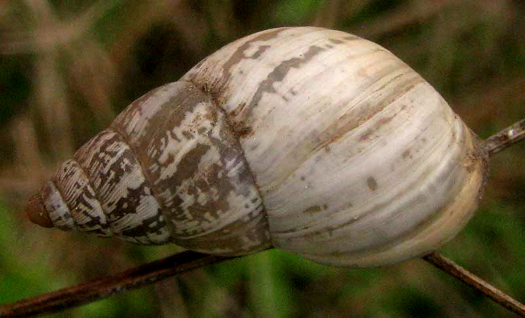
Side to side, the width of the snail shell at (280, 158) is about 1 centimeter.
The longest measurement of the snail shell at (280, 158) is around 2 centimeters.
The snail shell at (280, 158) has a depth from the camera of 3 centimeters.
